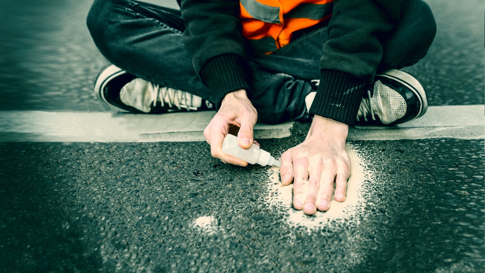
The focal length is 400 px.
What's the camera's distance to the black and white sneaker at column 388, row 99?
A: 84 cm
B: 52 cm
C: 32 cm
A

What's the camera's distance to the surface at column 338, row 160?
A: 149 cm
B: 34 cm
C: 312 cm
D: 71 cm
D

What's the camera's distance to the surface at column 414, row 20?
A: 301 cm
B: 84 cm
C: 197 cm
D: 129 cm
B

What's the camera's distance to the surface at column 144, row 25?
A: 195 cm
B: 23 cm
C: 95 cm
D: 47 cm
C

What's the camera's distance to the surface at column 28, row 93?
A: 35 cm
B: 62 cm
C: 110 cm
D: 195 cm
C

